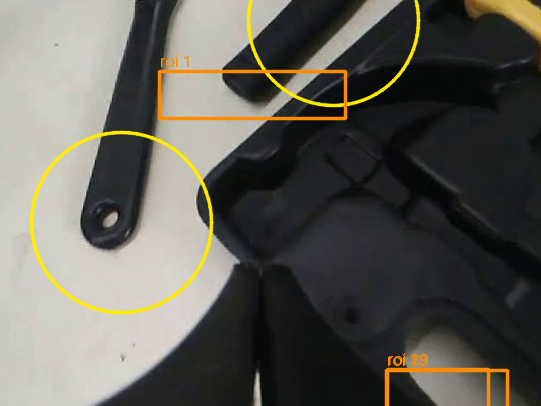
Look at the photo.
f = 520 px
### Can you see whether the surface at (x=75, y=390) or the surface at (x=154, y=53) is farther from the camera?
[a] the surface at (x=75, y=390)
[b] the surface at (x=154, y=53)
[b]

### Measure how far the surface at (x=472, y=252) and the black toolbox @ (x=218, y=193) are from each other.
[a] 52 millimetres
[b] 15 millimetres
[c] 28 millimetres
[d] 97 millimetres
[d]

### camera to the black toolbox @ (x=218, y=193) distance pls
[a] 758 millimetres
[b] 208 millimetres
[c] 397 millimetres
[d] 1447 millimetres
[b]

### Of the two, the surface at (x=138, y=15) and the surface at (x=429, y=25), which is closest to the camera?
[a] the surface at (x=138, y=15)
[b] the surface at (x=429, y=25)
[b]

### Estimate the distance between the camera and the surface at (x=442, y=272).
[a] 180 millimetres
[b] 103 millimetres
[a]

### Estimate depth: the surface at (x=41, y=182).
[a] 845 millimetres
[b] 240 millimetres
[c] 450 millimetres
[b]

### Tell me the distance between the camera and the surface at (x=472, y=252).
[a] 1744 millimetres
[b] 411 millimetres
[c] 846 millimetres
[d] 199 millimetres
[d]

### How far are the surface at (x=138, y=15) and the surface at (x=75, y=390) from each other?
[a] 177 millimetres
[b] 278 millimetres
[a]

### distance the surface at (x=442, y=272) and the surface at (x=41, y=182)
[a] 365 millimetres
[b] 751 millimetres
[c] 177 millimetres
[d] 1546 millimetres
[c]

